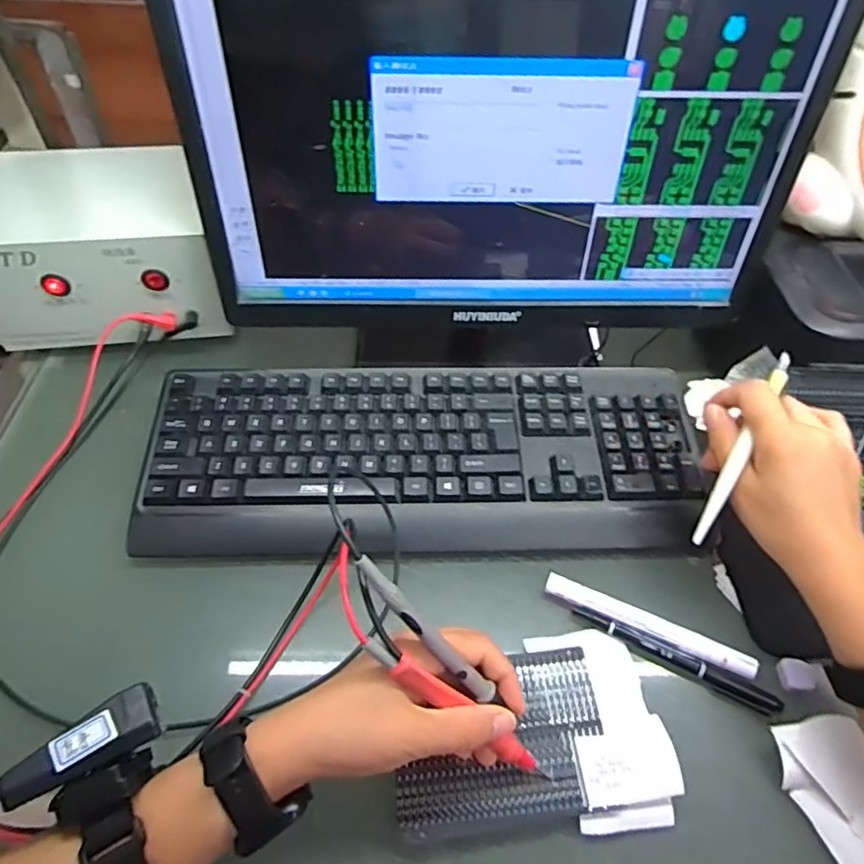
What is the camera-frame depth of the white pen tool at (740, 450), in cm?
38.2
